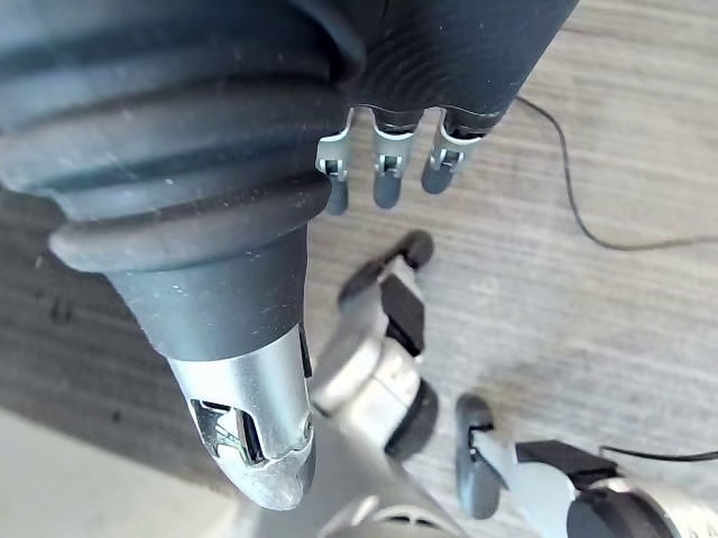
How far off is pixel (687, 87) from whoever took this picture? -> Around 62.0 cm
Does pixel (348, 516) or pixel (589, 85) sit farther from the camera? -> Pixel (589, 85)
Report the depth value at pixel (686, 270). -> Around 59.0 cm
